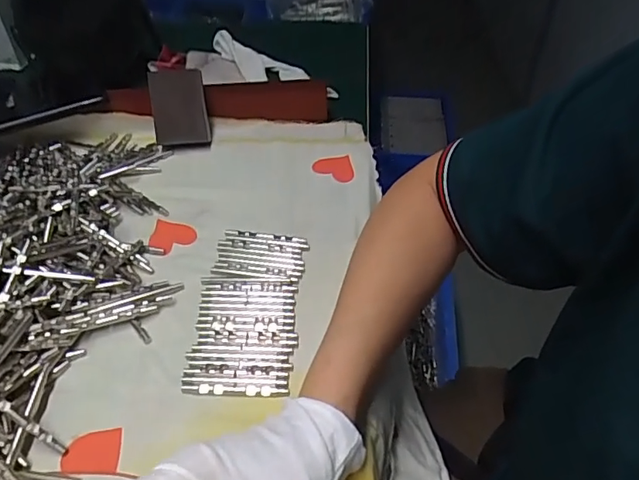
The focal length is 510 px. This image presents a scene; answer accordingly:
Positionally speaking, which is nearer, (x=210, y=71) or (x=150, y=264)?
(x=150, y=264)

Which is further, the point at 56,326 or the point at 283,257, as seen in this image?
the point at 283,257

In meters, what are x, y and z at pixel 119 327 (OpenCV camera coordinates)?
(-0.142, 0.062, 0.362)

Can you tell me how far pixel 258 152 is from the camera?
50.3 centimetres

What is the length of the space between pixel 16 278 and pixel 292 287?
19.0 centimetres

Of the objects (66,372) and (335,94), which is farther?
(335,94)

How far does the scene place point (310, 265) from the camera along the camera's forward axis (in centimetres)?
40.2

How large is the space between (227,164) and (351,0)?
0.896 m

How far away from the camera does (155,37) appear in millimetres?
620

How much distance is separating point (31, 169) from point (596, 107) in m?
0.440

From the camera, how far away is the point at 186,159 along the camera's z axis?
0.503 meters

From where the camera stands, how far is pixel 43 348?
1.092ft

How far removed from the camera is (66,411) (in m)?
0.318

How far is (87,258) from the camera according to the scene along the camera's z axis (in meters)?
0.396

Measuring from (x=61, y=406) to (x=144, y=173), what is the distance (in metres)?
0.234

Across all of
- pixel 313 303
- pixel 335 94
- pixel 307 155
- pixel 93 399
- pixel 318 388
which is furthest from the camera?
pixel 335 94

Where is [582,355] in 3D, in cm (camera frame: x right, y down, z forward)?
(13.0, 5.7, 25.6)

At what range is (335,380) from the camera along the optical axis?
0.925ft

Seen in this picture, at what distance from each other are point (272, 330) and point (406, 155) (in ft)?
4.410

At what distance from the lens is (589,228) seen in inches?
10.21

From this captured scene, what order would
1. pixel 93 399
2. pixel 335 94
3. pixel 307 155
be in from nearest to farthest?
pixel 93 399 < pixel 307 155 < pixel 335 94

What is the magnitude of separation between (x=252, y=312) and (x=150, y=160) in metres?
0.216

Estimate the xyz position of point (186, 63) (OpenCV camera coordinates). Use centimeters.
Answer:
(-15.9, -21.0, 61.0)
